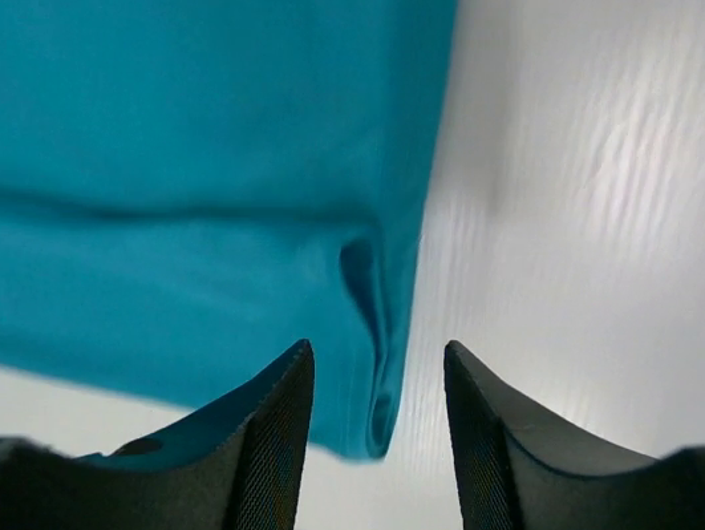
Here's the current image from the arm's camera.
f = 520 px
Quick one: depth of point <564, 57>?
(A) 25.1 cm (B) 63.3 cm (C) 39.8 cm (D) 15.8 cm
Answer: (D) 15.8 cm
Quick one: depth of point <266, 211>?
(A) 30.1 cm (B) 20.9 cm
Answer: (B) 20.9 cm
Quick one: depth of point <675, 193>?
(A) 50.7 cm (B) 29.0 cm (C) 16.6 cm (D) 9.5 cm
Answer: (C) 16.6 cm
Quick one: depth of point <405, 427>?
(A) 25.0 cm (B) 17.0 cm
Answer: (A) 25.0 cm
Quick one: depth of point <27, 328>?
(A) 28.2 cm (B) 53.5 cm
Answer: (A) 28.2 cm
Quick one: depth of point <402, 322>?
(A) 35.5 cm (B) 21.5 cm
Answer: (B) 21.5 cm
